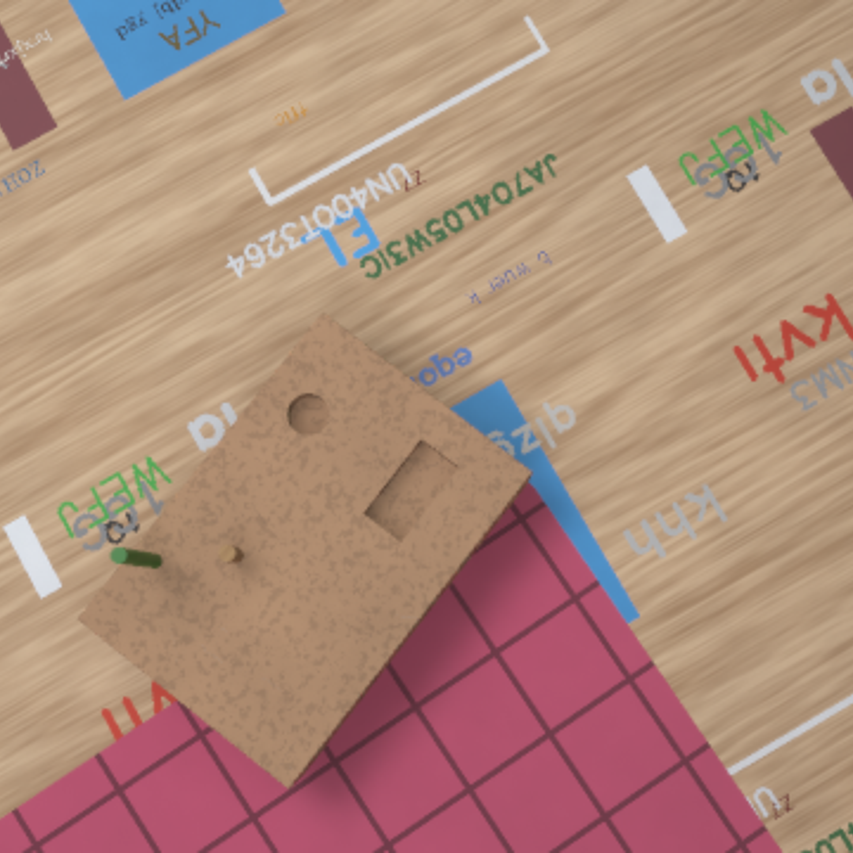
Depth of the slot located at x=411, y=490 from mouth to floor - 0.010 metres
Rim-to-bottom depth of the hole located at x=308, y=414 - 0.010 metres
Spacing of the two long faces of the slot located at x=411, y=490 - 0.022 metres
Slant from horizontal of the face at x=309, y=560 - 0 degrees
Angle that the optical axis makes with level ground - 82 degrees
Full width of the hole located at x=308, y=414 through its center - 0.020 metres
